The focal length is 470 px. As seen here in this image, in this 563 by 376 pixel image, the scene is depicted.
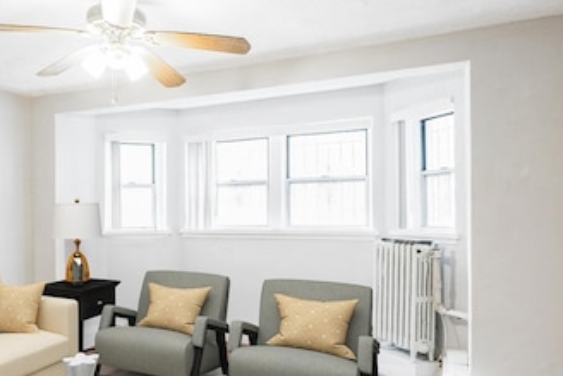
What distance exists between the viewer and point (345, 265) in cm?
462

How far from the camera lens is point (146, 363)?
10.9 feet

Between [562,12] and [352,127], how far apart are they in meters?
1.94

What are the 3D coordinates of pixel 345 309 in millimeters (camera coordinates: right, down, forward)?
(408, 830, 3291)

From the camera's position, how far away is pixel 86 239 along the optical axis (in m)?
4.63

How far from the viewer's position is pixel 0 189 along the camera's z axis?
403cm

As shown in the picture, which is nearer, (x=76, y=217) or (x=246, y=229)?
(x=76, y=217)

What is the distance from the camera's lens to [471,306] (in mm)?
3153

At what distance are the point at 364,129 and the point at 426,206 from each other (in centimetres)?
94

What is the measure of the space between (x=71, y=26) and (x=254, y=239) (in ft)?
9.18

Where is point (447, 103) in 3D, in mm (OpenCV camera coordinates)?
(1233, -639, 3960)

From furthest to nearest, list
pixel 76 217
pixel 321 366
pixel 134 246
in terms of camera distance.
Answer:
pixel 134 246
pixel 76 217
pixel 321 366

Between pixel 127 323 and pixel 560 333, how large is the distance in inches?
127

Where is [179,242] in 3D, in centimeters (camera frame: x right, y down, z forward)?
(-116, 62, 515)

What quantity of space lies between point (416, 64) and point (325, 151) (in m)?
1.66

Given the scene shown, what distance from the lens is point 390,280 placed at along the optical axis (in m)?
4.06

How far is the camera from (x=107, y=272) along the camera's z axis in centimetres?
480

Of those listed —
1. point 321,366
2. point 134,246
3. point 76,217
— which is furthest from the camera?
point 134,246

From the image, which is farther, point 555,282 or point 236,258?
point 236,258

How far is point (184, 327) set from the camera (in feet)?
11.6

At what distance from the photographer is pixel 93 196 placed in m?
4.79

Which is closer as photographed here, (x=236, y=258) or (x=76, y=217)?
(x=76, y=217)

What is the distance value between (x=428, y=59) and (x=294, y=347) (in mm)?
2100
